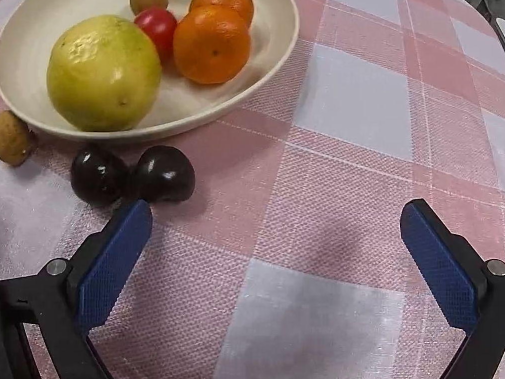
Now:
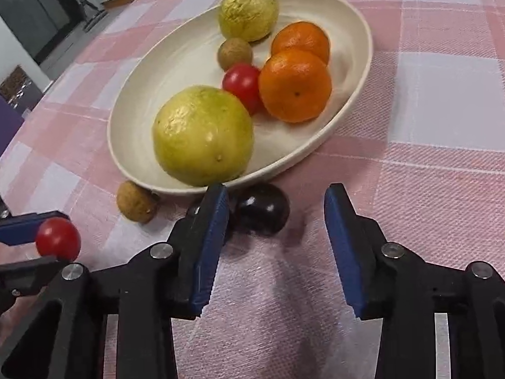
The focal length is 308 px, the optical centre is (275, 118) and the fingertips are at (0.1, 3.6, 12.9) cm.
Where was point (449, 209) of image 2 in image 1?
[350, 202]
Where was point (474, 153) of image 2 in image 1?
[375, 155]
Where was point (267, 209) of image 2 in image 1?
[165, 175]
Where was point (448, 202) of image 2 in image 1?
[349, 196]
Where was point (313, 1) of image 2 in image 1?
out of view
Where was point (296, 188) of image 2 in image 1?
[193, 153]
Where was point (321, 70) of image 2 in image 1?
[245, 35]
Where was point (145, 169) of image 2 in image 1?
[26, 100]
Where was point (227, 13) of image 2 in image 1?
out of view
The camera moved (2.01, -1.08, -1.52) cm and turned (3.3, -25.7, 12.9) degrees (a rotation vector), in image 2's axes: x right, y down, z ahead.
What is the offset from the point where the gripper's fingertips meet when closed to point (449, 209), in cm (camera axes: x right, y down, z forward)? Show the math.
Match in image 1: (350, 202)
Lens distortion: too large to triangulate
Depth ≈ 12.6 cm
Right of the camera ≈ 8.4 cm
Down from the camera ≈ 4.4 cm
Offset = (right, down, depth) − fingertips = (8.4, 4.4, 12.6) − (0.1, 3.6, 12.9) = (8.3, 0.8, -0.3) cm
If I closed now, would that point be between the fingertips? no
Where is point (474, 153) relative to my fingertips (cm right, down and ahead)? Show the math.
Match in image 1: (375, 155)
Lens distortion: too large to triangulate
Depth ≈ 13.8 cm
Right of the camera ≈ 10.6 cm
Down from the camera ≈ 1.9 cm
Offset = (right, down, depth) − fingertips = (10.6, 1.9, 13.8) − (0.1, 3.6, 12.9) = (10.5, -1.7, 0.9) cm
If I closed now, would that point be between the fingertips? no
